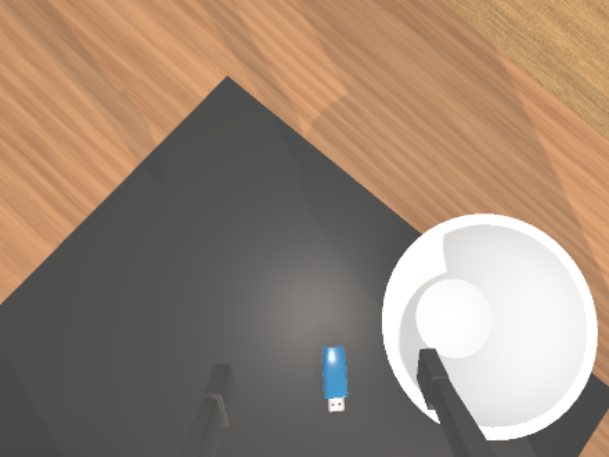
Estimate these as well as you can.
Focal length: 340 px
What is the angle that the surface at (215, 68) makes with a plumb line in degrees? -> 90
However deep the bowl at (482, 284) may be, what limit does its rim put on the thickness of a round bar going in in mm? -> 86
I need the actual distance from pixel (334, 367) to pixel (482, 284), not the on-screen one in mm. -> 91
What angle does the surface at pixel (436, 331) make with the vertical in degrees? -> 90
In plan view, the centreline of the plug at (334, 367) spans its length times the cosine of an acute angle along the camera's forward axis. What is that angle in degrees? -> 3
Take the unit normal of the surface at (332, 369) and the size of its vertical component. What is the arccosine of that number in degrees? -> 2
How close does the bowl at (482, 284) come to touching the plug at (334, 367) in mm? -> 28
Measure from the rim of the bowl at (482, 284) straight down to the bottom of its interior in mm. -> 38
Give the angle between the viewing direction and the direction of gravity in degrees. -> 12
